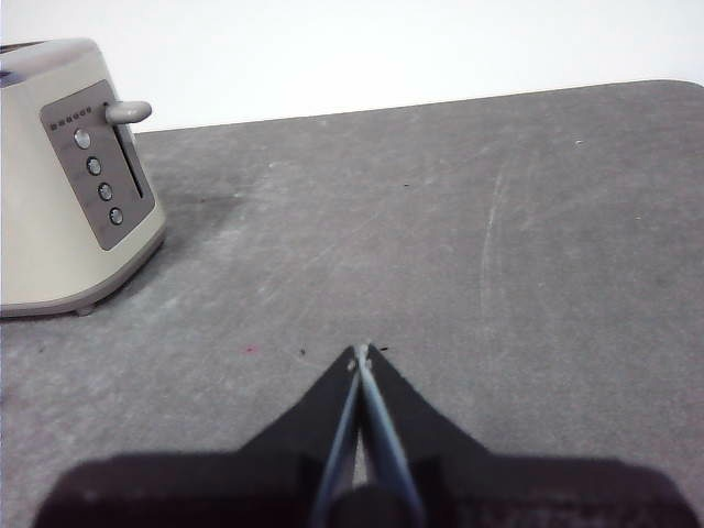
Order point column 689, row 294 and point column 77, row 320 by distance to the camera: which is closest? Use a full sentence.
Comparing point column 689, row 294 and point column 77, row 320, the smaller distance from the camera belongs to point column 689, row 294.
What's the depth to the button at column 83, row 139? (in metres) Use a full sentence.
Along the camera's viewing axis, the button at column 83, row 139 is 0.354 metres out.
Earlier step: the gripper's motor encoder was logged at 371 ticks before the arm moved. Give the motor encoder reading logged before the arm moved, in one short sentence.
The motor encoder reading was 371 ticks.
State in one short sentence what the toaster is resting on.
The toaster is resting on a grey table.
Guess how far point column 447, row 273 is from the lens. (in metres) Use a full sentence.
Looking through the camera, point column 447, row 273 is about 0.370 metres away.
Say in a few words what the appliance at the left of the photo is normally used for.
Toasting slices of bread
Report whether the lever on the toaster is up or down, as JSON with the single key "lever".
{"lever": "up"}
